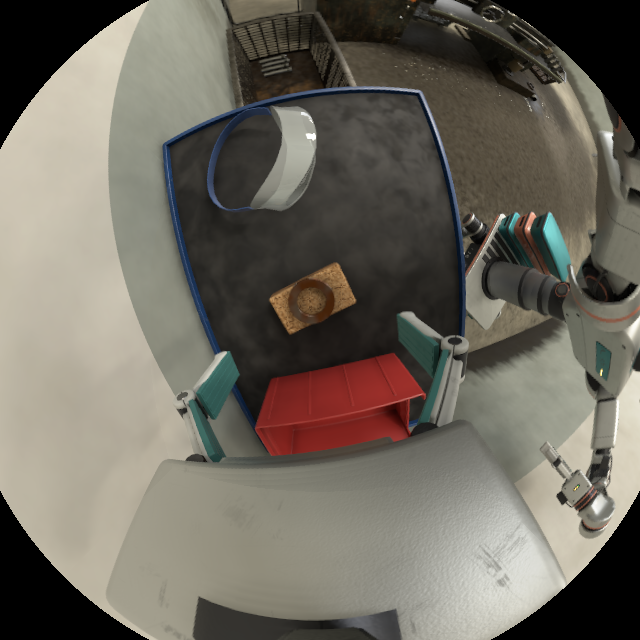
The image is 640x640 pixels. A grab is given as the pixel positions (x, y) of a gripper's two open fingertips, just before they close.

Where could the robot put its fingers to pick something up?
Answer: [[299, 270], [318, 324]]

